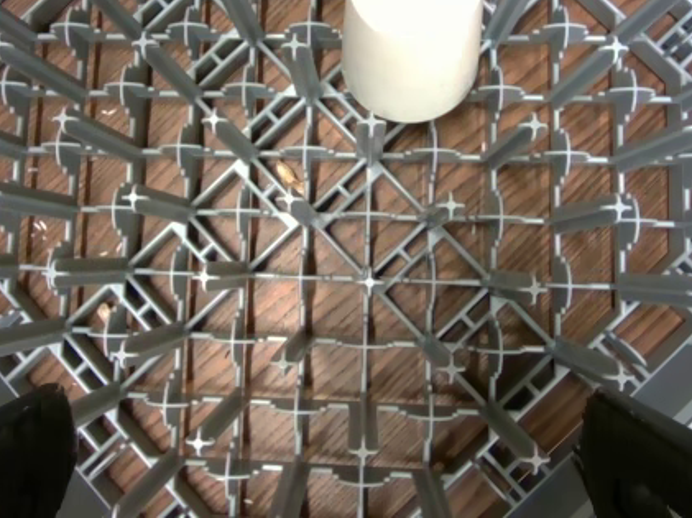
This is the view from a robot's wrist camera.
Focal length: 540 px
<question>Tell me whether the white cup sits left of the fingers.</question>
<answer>No.</answer>
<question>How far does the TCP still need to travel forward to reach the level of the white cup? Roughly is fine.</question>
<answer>16 centimeters along the approach axis.</answer>
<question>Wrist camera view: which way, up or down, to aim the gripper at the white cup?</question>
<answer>Camera frame says up.</answer>
